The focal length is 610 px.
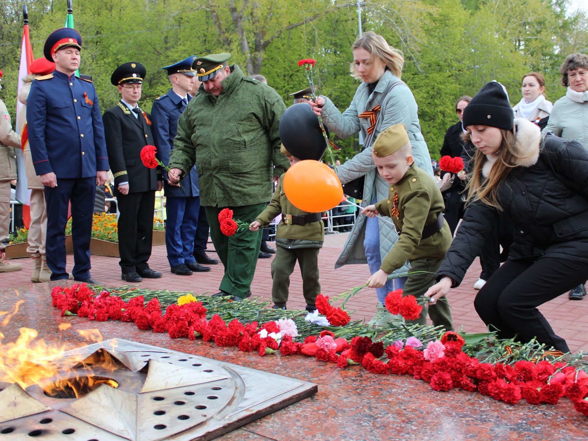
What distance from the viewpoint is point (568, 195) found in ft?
10.2

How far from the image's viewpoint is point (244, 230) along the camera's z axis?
496 cm

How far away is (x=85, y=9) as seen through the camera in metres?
30.5

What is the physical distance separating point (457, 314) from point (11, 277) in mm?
5231

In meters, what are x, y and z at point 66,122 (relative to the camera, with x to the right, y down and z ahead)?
(-2.28, -0.98, 6.10)

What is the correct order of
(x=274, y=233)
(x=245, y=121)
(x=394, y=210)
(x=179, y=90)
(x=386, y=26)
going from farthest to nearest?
(x=386, y=26) > (x=274, y=233) > (x=179, y=90) > (x=245, y=121) > (x=394, y=210)

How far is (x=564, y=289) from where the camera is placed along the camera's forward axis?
311 centimetres

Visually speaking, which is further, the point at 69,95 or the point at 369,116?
the point at 69,95

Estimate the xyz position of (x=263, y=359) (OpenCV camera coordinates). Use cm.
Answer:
(-15, 68, 299)

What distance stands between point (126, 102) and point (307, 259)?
3.49 meters

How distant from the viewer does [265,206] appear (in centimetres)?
521

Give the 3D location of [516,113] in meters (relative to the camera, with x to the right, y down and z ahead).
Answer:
(2.54, -1.22, 6.92)

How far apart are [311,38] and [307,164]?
85.1 feet

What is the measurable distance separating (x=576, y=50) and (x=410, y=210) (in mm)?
43179

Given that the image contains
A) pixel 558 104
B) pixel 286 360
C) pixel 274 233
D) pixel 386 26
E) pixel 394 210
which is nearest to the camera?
pixel 286 360

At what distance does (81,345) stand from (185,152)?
2514mm

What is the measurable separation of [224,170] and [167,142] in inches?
105

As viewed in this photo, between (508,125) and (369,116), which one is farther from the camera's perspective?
(369,116)

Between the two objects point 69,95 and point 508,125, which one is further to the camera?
point 69,95

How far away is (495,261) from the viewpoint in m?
5.89

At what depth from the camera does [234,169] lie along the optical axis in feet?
16.4

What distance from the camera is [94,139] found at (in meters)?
6.38

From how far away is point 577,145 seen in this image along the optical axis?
3.15 metres
